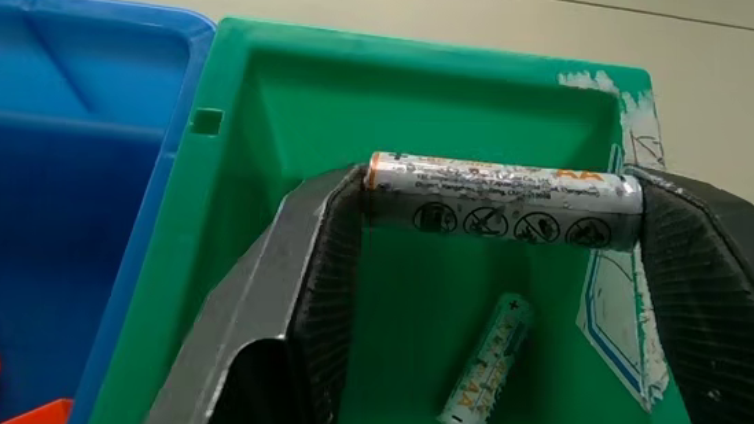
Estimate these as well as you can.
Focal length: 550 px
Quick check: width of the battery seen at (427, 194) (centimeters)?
1.3 cm.
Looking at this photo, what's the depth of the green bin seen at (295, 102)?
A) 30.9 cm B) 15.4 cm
B) 15.4 cm
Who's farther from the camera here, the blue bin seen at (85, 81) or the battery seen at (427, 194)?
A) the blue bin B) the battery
A) the blue bin
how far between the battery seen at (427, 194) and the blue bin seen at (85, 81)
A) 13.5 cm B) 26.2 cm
A) 13.5 cm
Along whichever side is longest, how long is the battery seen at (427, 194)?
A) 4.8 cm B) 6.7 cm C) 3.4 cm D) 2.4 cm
A) 4.8 cm
